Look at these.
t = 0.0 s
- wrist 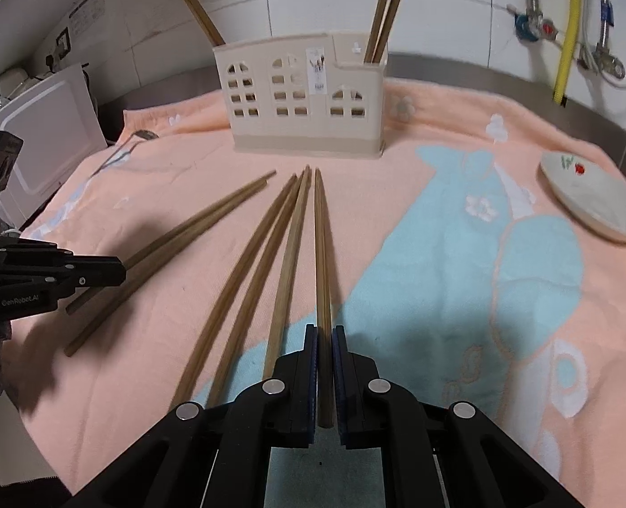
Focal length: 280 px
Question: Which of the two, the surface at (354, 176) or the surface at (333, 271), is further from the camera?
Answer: The surface at (354, 176).

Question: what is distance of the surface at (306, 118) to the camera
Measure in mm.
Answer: Approx. 279 millimetres.

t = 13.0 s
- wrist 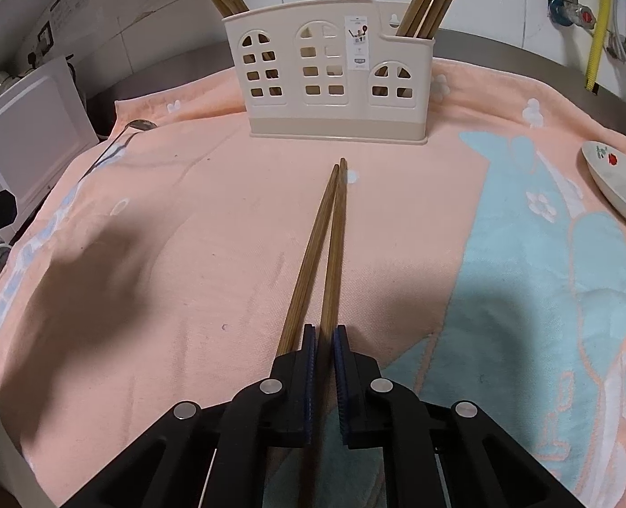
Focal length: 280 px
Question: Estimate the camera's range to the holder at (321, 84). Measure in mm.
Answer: Approx. 221 millimetres.

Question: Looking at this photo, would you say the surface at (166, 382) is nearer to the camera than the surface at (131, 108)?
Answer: Yes.

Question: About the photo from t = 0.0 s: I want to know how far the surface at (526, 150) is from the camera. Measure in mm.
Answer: Approx. 290 millimetres.

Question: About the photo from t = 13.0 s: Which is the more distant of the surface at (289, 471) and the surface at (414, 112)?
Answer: The surface at (414, 112).

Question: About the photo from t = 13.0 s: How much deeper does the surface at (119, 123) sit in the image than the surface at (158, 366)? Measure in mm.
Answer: Approx. 298 millimetres.

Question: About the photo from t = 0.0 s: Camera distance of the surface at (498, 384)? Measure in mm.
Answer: Approx. 111 millimetres.

